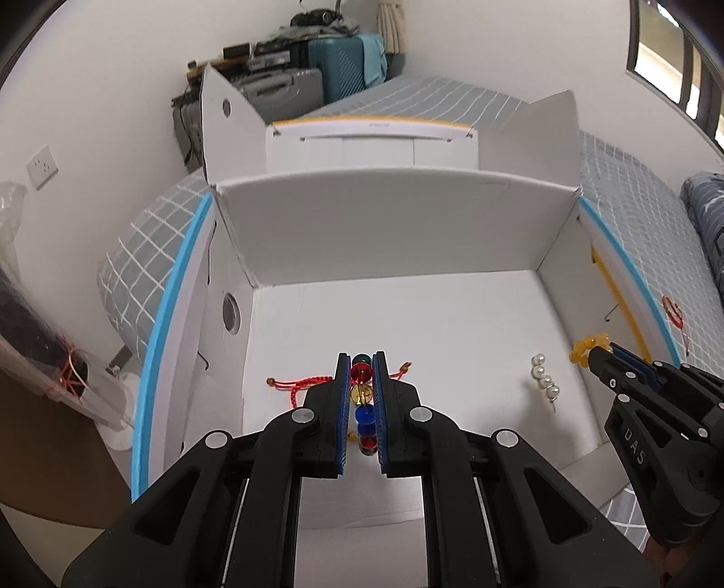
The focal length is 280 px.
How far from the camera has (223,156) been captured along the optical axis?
0.20 metres

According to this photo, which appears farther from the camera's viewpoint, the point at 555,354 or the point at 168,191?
the point at 168,191

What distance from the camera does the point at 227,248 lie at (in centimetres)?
20.6

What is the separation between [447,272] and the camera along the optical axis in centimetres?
28.1

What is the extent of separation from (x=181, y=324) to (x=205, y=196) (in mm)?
97

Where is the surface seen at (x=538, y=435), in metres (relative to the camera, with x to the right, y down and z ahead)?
(0.153, 0.119, 0.181)

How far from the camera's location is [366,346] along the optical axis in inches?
9.25

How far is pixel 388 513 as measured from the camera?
154mm

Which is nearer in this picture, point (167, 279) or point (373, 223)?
point (373, 223)

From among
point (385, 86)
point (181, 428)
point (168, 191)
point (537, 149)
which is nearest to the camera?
point (181, 428)

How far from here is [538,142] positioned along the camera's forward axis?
9.71 inches

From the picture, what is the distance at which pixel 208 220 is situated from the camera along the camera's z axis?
0.17 meters

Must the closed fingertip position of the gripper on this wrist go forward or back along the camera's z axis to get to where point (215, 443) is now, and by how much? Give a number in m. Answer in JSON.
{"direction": "back", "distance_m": 0.073}

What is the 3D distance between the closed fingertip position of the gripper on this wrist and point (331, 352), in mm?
104

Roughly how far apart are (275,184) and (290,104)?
70.8 cm

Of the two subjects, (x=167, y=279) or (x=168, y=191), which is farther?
(x=168, y=191)

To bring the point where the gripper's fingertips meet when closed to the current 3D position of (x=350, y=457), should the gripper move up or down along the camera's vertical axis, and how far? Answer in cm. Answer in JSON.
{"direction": "down", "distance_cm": 8.2}

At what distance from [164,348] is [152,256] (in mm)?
281

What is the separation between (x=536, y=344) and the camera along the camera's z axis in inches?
9.19

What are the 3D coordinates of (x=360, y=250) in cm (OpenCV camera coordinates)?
(0.0, -4.2, 24.7)

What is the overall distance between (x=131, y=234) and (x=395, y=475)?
19.40 inches

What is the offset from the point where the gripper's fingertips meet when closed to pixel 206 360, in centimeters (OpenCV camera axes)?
(-9.7, 0.5, 2.4)

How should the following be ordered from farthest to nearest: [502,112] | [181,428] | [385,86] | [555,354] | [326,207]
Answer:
1. [385,86]
2. [502,112]
3. [555,354]
4. [326,207]
5. [181,428]

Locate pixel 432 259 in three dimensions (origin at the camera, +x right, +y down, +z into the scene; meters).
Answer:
(0.071, -0.037, 0.265)

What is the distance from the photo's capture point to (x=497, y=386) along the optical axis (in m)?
0.21

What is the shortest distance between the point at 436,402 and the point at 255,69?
94.8 cm

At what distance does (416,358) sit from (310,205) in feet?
0.49
